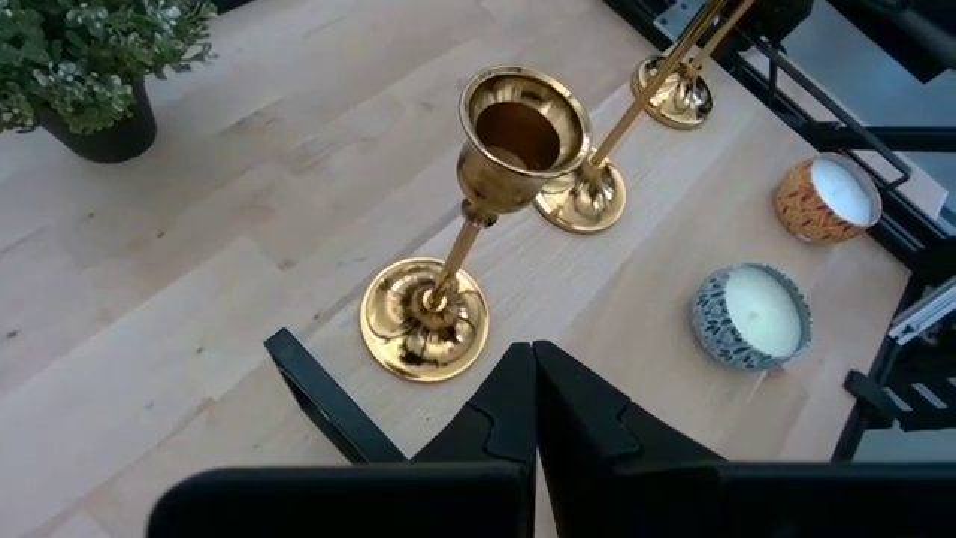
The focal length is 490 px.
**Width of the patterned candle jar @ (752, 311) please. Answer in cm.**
7 cm wide.

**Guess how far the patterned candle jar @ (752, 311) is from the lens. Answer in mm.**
The patterned candle jar @ (752, 311) sits about 274 mm away.

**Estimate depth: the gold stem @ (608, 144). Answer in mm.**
I'd estimate 273 mm.

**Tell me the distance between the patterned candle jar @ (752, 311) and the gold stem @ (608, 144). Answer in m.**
Around 0.13 m.

